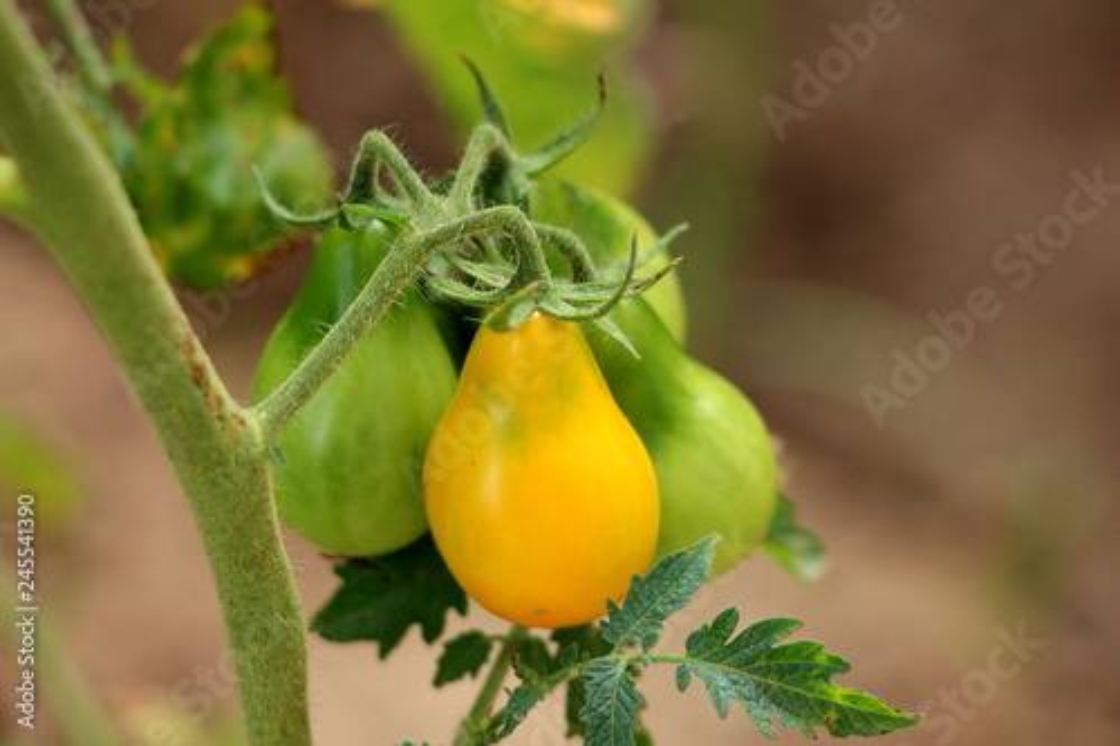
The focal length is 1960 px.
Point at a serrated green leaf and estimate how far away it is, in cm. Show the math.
Location: (780, 679)
Endpoints: (686, 641), (912, 724)
Apparent span = √((912 - 686)² + (724 - 641)²) = 241 px
Physical span ≈ 3.4 cm
Distance = focal length · physical span / apparent span = 1960 · 3.4 / 241 = 27.7 cm
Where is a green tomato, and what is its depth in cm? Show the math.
Location: (357, 406)
Endpoints: (357, 554), (359, 229)
Apparent span = √((359 - 357)² + (554 - 229)²) = 325 px
Physical span ≈ 5.0 cm
Distance = focal length · physical span / apparent span = 1960 · 5.0 / 325 = 30.2 cm
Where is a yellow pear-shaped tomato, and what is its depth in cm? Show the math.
Location: (540, 480)
Endpoints: (518, 328), (561, 626)
Apparent span = √((561 - 518)² + (626 - 328)²) = 301 px
Physical span ≈ 4.5 cm
Distance = focal length · physical span / apparent span = 1960 · 4.5 / 301 = 29.3 cm
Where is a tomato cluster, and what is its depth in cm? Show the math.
Location: (520, 429)
Endpoints: (256, 384), (776, 478)
Apparent span = √((776 - 256)² + (478 - 384)²) = 528 px
Physical span ≈ 8.0 cm
Distance = focal length · physical span / apparent span = 1960 · 8.0 / 528 = 29.7 cm
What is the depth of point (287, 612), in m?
0.284
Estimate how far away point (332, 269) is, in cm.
30.7
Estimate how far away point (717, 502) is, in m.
0.309
